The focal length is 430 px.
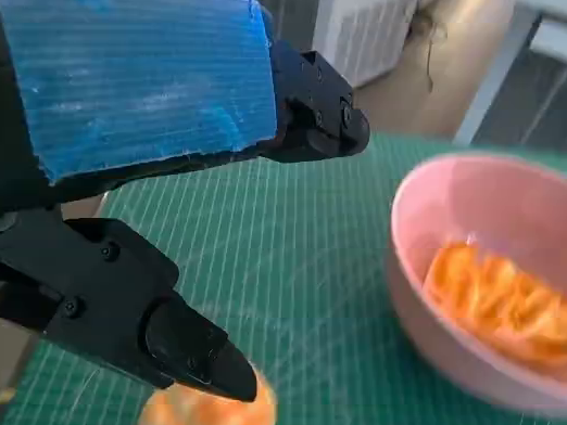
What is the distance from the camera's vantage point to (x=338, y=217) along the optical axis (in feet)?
1.324

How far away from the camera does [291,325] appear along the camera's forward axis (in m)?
0.318

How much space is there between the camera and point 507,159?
33.9cm

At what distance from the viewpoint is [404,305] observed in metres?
0.256

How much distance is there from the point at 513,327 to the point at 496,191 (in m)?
0.123

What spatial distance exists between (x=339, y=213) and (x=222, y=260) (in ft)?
0.407

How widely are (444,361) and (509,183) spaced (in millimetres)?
172

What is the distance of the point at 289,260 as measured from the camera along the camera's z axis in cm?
36.0

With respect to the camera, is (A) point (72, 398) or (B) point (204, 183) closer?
(A) point (72, 398)

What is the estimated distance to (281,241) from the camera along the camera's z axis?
375 mm

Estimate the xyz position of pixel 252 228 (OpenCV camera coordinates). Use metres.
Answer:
(-0.028, 0.014, 0.381)

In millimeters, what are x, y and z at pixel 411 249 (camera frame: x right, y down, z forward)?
(95, 28, 318)

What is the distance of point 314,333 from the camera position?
31.6 cm

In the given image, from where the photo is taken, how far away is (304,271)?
1.165 feet

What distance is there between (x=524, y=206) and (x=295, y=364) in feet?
0.728

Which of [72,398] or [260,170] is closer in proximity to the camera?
[72,398]

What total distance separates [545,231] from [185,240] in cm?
29.4

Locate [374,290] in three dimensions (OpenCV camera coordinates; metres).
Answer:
(0.075, 0.064, 0.351)

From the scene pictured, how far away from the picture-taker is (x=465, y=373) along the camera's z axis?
235mm

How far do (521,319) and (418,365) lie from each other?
0.078 metres
